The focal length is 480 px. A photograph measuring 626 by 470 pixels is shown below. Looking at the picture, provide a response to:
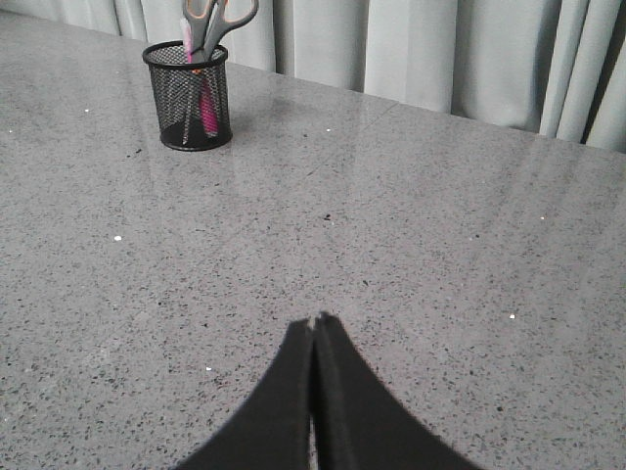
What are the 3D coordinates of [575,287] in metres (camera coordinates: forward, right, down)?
(0.373, 0.200, 0.048)

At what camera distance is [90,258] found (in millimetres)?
385

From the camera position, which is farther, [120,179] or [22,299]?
[120,179]

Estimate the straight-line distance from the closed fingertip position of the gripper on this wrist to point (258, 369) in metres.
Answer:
0.198

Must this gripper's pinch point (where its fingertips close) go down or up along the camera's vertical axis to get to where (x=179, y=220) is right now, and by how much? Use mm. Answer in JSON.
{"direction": "up", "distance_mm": 36}

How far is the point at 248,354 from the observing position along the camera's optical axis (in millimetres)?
312

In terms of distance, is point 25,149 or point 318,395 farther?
point 25,149

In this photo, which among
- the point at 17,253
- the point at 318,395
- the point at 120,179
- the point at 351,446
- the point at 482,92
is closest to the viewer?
the point at 351,446

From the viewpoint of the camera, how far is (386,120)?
624 mm

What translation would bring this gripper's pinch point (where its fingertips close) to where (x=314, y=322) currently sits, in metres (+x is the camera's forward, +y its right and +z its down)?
(0.214, -0.002, 0.036)

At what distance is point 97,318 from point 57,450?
0.314 ft

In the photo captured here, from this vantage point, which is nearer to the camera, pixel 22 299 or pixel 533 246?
pixel 22 299

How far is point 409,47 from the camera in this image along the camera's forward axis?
0.636 m

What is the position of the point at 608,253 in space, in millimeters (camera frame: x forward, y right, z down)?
(410, 248, 24)

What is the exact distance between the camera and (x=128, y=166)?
50.7 cm

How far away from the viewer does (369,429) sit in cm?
6.9

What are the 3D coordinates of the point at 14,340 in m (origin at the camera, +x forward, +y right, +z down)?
(0.317, -0.198, 0.076)

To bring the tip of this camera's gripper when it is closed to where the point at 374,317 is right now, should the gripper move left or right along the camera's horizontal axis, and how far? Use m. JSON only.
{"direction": "right", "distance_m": 0.040}

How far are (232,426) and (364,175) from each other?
44.9 centimetres

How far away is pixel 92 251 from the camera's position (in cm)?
39.3

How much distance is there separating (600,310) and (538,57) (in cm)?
35.8

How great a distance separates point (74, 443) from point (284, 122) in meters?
0.440

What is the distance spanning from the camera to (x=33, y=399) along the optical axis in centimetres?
28.2

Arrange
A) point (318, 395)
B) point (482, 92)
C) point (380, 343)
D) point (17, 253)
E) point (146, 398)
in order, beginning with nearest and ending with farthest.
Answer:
point (318, 395), point (146, 398), point (380, 343), point (17, 253), point (482, 92)

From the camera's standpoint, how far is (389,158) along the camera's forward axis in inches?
21.38

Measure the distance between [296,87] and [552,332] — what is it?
1.671ft

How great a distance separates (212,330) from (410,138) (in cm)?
36.4
